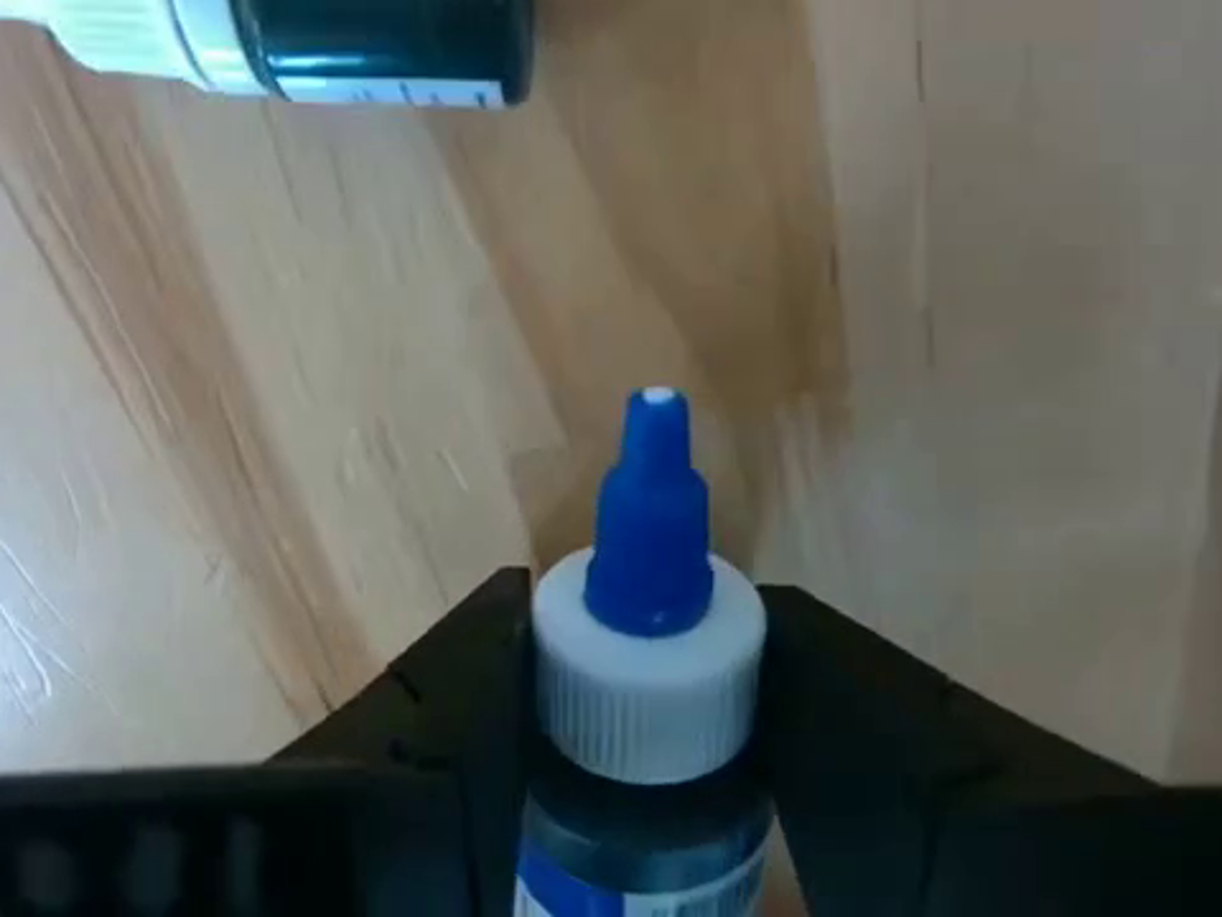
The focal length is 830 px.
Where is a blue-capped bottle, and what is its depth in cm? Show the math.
Position in the image: (647, 806)
Opposite edges: (538, 648), (759, 661)
Size in the image = √((759 − 538)² + (661 − 648)²) = 221 px
True size ≈ 2.4 cm
Depth = focal length × true size ÷ size in the image = 830 × 2.4 ÷ 221 = 9.0 cm
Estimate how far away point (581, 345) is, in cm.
9.7
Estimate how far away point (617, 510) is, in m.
0.085
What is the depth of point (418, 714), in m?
0.067
